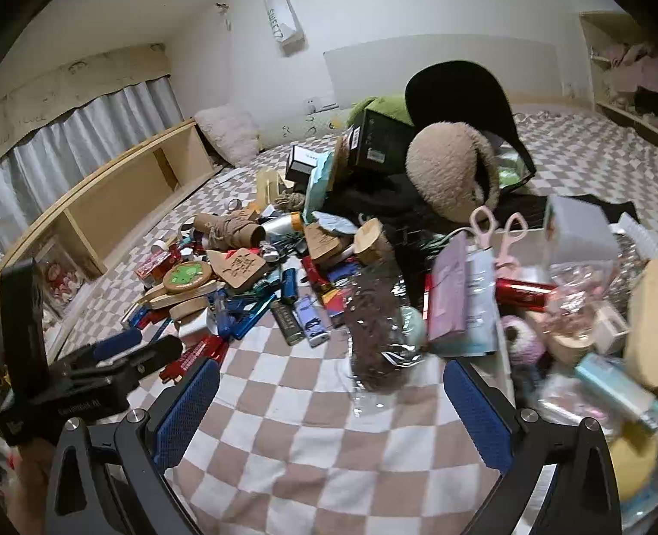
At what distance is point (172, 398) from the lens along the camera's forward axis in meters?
0.072

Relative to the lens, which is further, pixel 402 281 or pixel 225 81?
pixel 225 81

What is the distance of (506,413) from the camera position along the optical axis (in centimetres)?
6.1

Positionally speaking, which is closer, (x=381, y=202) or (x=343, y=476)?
(x=343, y=476)

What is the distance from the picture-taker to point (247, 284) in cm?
37.1

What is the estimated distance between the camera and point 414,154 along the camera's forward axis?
343 mm

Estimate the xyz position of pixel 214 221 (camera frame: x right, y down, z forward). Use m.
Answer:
(-0.225, -0.093, 0.487)

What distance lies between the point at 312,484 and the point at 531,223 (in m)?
0.388

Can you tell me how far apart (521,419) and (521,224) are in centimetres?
26.5

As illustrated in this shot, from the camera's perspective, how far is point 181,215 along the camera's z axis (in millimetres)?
781

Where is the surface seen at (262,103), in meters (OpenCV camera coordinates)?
(-0.340, -0.842, 1.144)

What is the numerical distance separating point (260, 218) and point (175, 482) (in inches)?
19.07

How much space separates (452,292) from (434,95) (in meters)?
0.310

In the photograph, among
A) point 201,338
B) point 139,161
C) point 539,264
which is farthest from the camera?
point 139,161

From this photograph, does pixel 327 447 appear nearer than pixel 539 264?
Yes

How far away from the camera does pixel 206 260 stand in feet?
1.665

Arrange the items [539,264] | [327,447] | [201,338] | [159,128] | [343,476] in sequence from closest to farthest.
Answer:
[343,476]
[327,447]
[539,264]
[201,338]
[159,128]

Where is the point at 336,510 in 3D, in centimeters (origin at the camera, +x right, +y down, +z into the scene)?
(0.5, 17.5, 13.3)

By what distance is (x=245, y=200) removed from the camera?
0.721 meters

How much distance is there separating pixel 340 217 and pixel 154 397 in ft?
1.254

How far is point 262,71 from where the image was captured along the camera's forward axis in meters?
1.025

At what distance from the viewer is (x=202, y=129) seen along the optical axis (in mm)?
959

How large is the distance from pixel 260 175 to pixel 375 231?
43.5 centimetres
